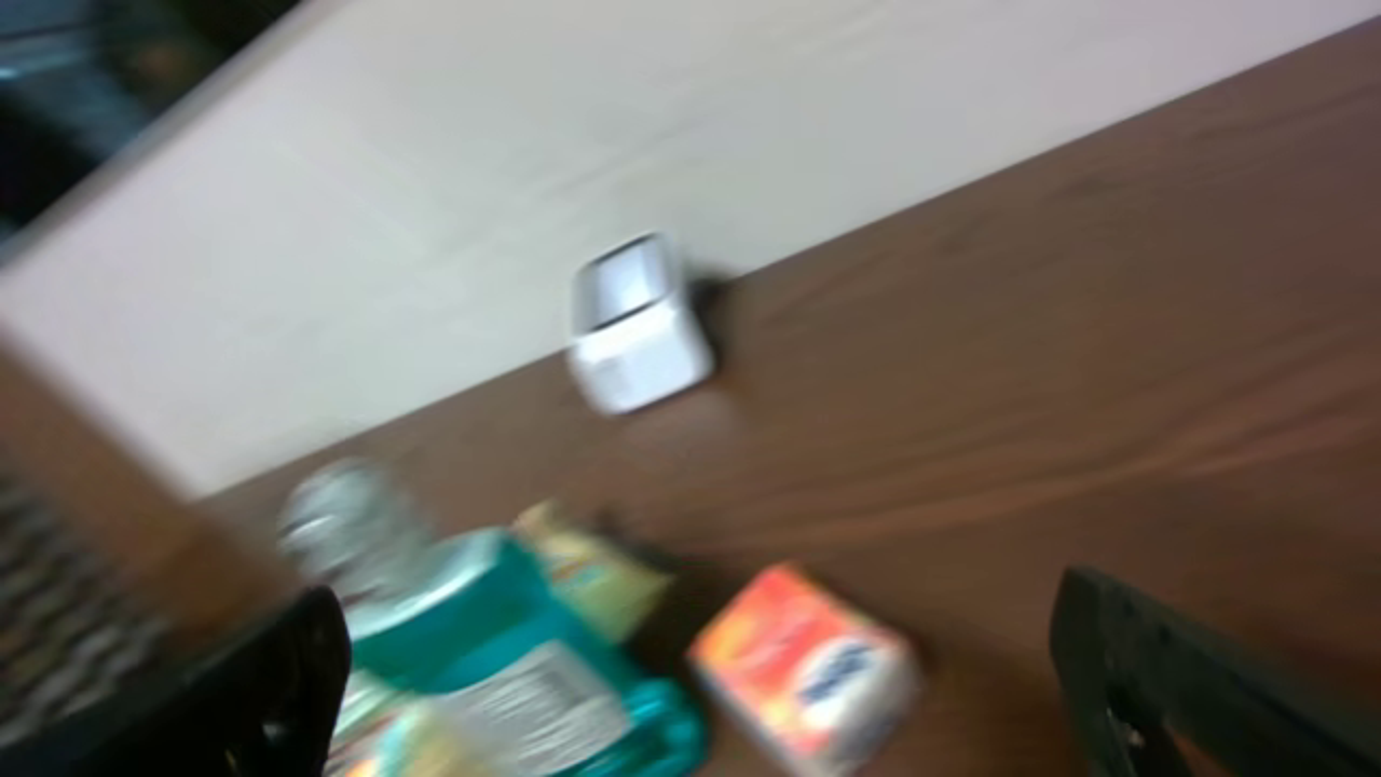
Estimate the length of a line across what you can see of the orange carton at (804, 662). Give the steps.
Real span ≈ 7.2 cm
Edges: (739, 596), (879, 737)
Span in the image = √((879 - 739)² + (737 - 596)²) = 199 px
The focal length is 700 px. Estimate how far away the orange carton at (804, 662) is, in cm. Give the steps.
Distance from the camera = focal length · real span / span in the image = 700 · 7.2 / 199 = 25.3 cm
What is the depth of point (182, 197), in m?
0.689
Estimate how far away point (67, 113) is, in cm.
69.1
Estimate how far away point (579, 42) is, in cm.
53.7
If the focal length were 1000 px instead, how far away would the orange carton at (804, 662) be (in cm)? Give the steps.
Distance from the camera = focal length · real span / span in the image = 1000 · 7.2 / 199 = 36.2 cm
